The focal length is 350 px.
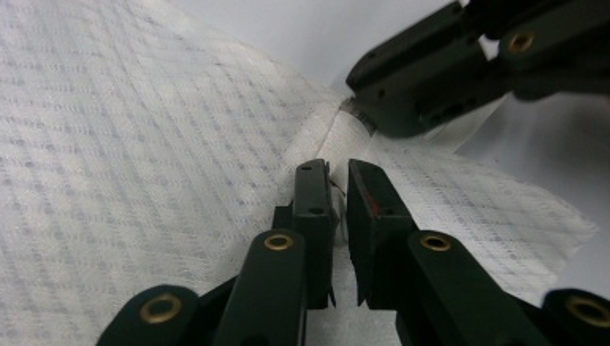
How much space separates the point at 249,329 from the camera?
0.149 ft

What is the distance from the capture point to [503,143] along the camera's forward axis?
0.497 ft

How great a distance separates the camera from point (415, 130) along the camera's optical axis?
11.3cm

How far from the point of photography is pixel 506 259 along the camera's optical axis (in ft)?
0.372

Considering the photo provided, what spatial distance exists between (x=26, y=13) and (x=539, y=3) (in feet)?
0.577

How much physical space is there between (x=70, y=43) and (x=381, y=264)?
135 mm

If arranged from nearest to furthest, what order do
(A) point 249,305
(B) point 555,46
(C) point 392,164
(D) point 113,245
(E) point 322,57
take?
(A) point 249,305
(B) point 555,46
(D) point 113,245
(C) point 392,164
(E) point 322,57

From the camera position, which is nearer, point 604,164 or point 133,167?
point 133,167

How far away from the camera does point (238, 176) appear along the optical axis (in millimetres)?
119

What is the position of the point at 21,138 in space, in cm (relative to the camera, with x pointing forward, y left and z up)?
(11.0, 9.2, 1.1)

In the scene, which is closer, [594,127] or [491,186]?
[491,186]

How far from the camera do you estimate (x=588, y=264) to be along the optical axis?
134 millimetres

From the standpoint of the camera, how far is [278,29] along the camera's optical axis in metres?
0.150

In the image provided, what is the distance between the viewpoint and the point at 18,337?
8.9cm

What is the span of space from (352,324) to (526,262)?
0.062 metres

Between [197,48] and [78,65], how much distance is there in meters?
0.043

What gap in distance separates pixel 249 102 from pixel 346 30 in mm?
63

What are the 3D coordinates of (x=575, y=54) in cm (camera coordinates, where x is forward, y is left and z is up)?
(8.2, -6.4, 2.8)

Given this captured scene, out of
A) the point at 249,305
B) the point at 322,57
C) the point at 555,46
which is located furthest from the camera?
the point at 322,57

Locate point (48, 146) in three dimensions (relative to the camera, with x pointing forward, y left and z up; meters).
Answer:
(0.111, 0.084, 0.009)

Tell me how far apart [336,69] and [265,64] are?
3.1cm

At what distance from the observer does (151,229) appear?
10.6cm

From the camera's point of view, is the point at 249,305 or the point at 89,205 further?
the point at 89,205
